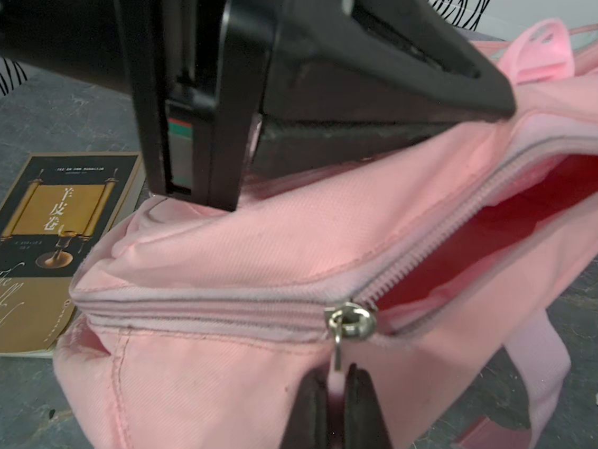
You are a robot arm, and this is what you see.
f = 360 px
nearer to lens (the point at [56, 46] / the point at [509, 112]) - the point at [56, 46]
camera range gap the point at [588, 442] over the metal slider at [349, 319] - 6.9 in
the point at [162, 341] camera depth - 4.7 in
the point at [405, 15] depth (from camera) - 3.8 in
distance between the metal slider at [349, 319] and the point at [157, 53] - 2.8 in
